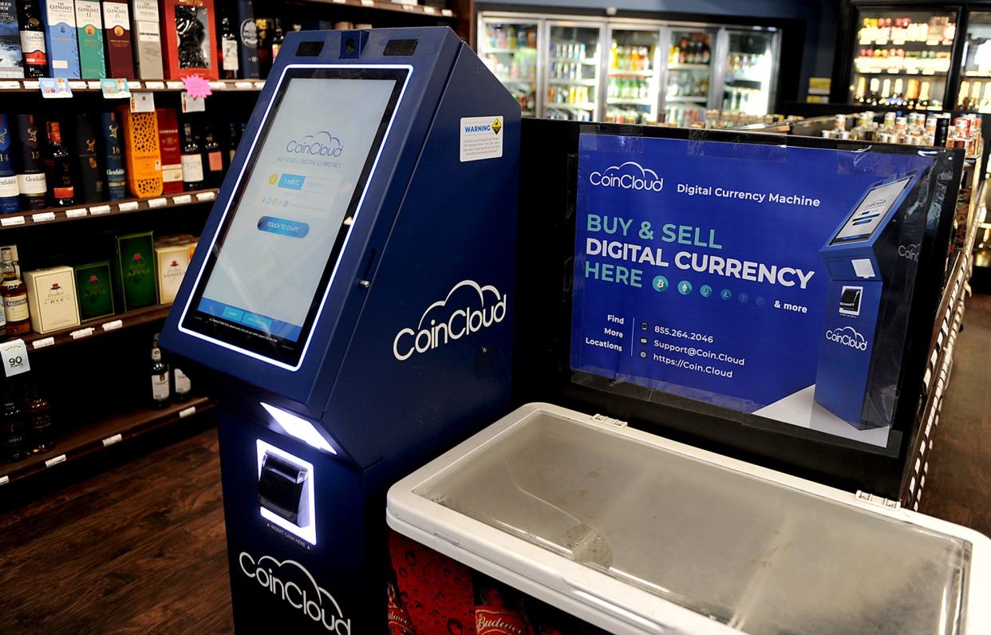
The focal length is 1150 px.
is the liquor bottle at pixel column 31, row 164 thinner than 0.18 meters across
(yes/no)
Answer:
Yes.
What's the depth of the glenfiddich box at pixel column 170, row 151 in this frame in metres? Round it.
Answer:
Approximately 4.1 meters.
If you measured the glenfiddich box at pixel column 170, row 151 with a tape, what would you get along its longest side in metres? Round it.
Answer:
Approximately 0.3 meters.
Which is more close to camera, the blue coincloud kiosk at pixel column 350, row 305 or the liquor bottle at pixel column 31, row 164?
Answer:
The blue coincloud kiosk.
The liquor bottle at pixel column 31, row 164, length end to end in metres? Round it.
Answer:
Approximately 0.3 meters.
